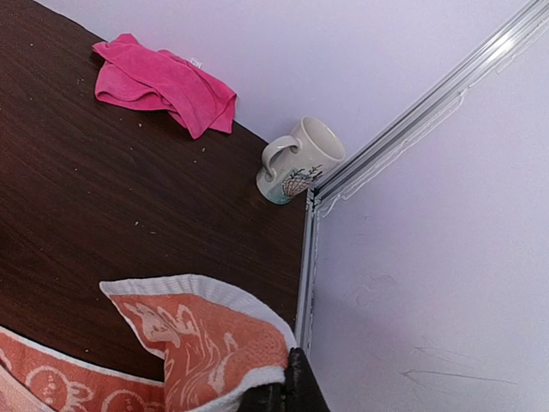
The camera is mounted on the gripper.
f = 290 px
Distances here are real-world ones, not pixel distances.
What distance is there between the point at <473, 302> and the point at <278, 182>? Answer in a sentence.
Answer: A string stretched from the point at <473, 302> to the point at <278, 182> would measure 32.9 cm.
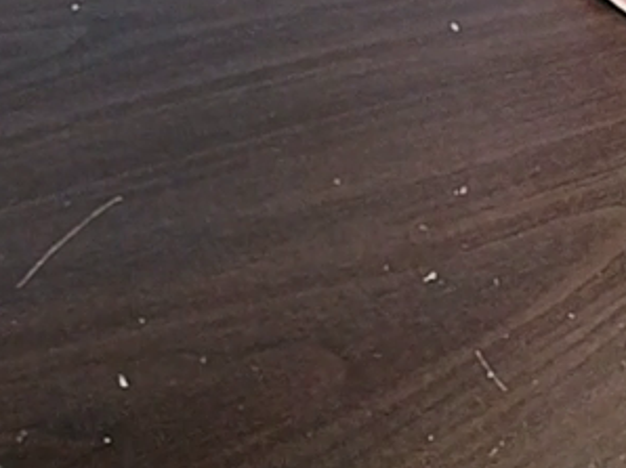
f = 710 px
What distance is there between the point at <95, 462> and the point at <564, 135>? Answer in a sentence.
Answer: A string stretched from the point at <95, 462> to the point at <564, 135> would measure 25.5 cm.
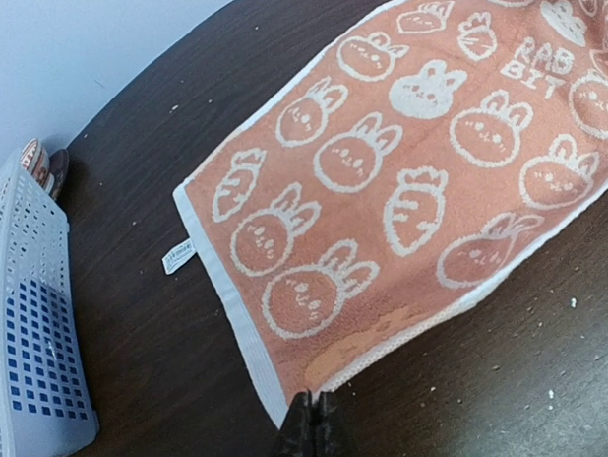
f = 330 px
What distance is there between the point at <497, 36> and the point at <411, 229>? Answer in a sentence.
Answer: A string stretched from the point at <497, 36> to the point at <411, 229> would measure 19.4 cm.
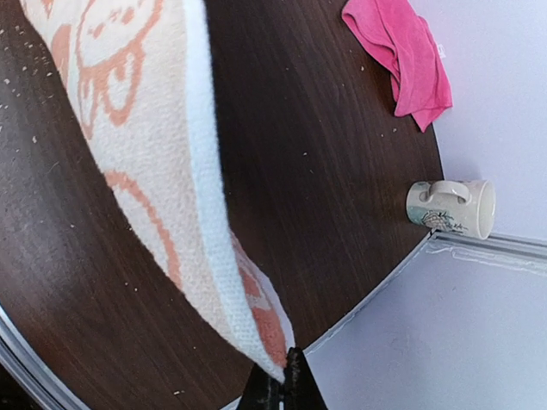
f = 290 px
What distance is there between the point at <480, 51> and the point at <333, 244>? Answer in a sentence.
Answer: A string stretched from the point at <480, 51> to the point at <333, 244> would measure 39.8 cm.
